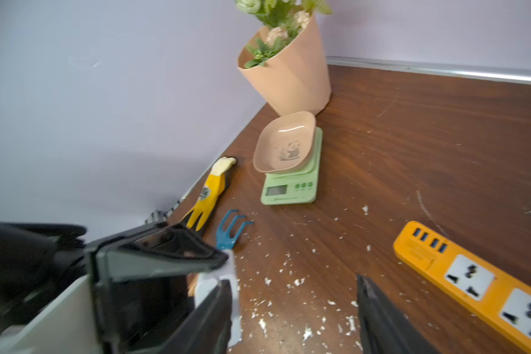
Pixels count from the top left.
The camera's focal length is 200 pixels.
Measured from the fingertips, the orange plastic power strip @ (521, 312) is 10 inches away.
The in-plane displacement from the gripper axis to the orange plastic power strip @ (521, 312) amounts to 9 inches to the right and 4 inches down.
